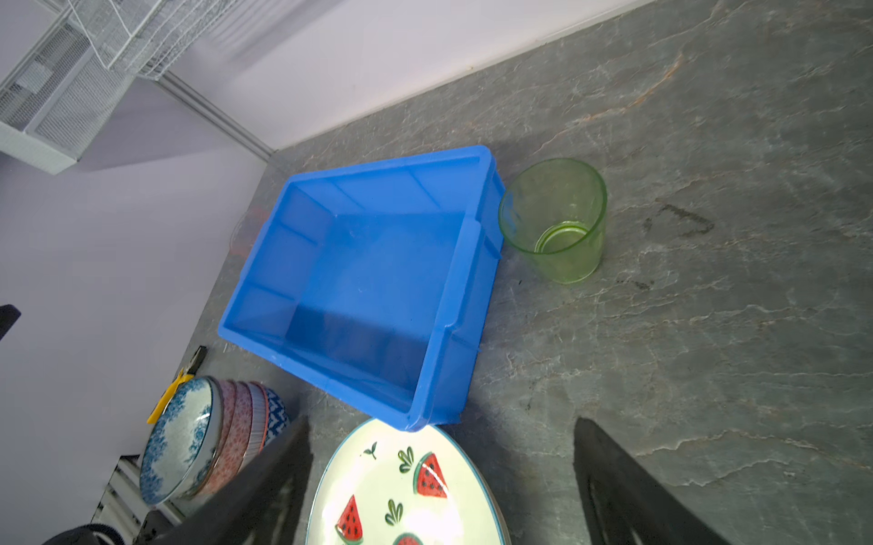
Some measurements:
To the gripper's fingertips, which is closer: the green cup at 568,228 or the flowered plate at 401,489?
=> flowered plate
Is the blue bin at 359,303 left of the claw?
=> yes
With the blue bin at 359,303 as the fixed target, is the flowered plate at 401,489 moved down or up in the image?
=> up
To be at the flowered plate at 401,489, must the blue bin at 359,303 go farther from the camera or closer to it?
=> closer
